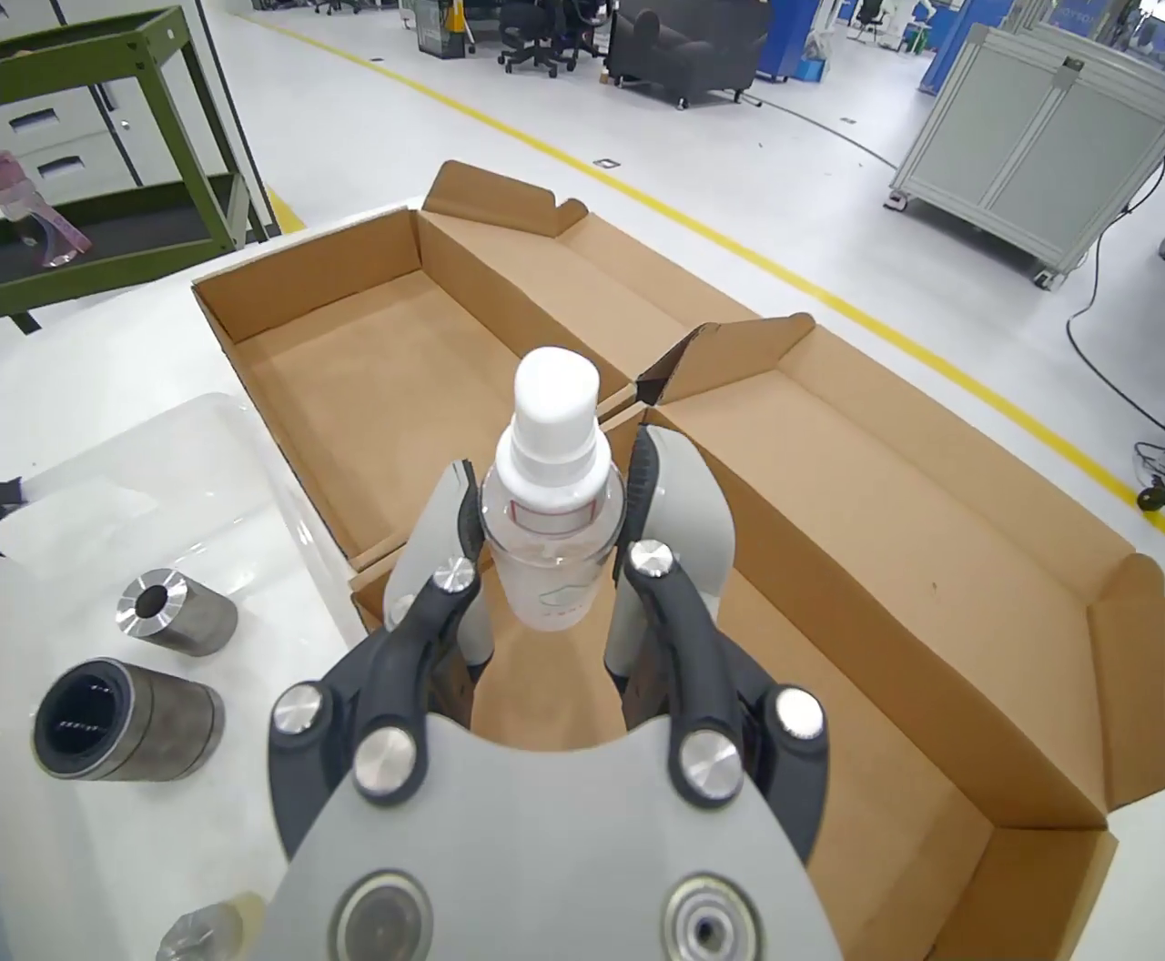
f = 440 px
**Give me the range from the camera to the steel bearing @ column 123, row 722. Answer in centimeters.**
Close to 17.3 centimeters.

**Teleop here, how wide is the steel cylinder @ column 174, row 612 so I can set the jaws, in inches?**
Probably around 1.6 inches.

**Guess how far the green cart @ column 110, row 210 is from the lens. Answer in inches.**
Close to 34.6 inches.

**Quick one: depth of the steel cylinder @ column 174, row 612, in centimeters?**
I'd estimate 21.9 centimeters.

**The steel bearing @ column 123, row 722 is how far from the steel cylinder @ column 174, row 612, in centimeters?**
roughly 5.9 centimeters

